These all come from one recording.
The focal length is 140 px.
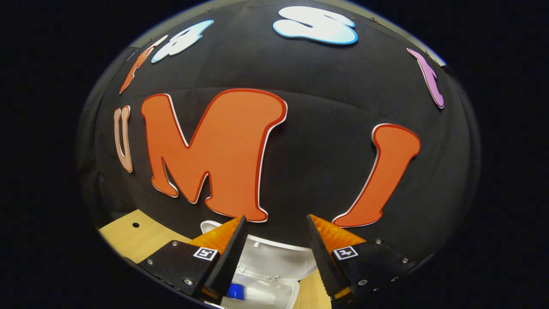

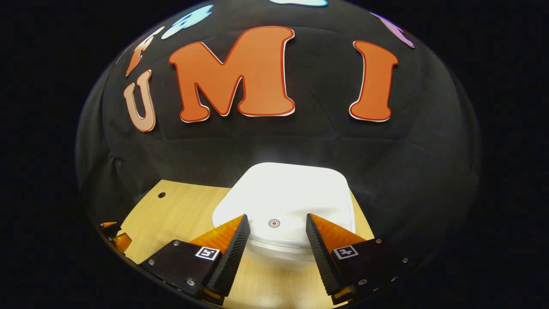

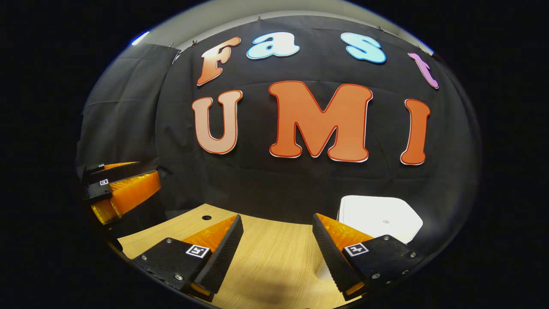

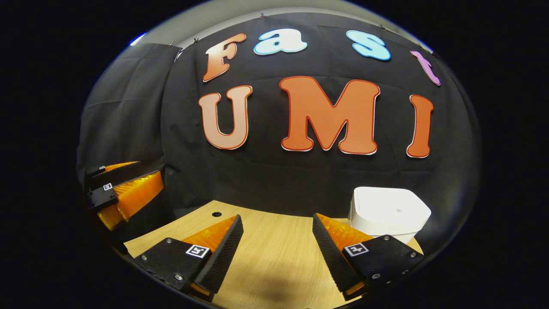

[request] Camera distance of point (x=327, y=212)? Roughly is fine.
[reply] 556 millimeters
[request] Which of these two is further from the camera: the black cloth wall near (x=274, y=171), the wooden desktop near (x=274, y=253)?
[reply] the black cloth wall
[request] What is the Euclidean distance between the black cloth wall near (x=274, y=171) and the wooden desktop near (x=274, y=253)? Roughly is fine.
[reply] 368 millimeters
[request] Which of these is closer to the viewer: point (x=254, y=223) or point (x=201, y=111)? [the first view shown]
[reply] point (x=201, y=111)
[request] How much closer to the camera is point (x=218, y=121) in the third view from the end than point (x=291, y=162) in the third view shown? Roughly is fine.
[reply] 119 millimeters
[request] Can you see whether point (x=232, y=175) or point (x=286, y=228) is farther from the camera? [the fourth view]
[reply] point (x=232, y=175)
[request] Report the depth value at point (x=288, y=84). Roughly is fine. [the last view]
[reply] 400 millimeters
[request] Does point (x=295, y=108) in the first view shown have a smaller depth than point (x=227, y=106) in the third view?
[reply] yes
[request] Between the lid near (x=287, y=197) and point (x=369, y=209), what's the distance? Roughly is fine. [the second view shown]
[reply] 630 millimeters
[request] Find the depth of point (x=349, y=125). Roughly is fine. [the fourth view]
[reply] 395 millimeters
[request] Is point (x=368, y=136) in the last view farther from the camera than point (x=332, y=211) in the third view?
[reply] no
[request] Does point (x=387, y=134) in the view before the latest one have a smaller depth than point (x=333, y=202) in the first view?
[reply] no
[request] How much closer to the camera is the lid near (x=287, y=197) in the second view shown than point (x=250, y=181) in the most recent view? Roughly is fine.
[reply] 412 millimeters
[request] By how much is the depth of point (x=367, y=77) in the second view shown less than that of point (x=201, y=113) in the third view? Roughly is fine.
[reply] 301 millimeters
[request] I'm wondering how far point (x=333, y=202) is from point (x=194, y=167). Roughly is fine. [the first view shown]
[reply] 283 millimeters
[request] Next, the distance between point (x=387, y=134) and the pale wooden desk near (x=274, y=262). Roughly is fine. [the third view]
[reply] 626 millimeters
